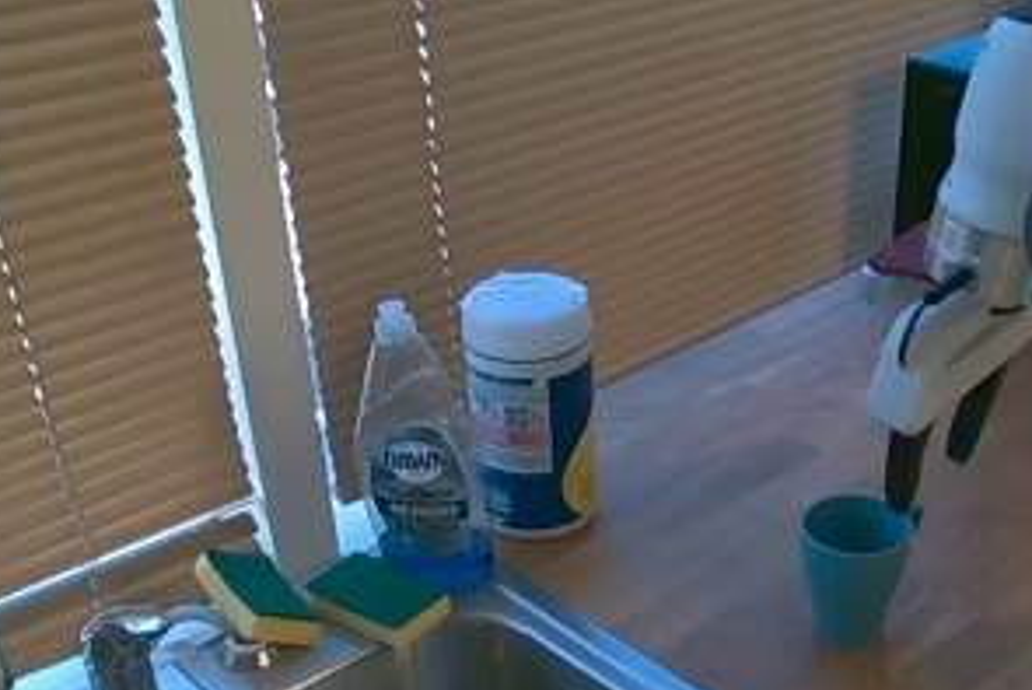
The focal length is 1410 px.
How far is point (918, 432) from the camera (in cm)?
92.4
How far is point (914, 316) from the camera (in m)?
0.842
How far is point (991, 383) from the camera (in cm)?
99.3
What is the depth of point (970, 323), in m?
0.876
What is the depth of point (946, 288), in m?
0.858
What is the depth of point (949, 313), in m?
0.865
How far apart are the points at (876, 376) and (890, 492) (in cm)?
12.7
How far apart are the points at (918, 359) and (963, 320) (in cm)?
4.0
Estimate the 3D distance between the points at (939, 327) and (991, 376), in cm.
15.3
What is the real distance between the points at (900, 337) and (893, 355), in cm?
1.9
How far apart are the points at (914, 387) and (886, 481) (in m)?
0.126
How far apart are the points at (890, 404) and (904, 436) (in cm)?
6.3
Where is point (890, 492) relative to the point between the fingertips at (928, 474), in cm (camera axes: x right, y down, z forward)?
-3.4, 1.1, -3.6
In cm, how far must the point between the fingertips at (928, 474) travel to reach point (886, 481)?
5.4
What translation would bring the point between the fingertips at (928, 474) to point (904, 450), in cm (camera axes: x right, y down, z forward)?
-3.1, -1.8, -7.0
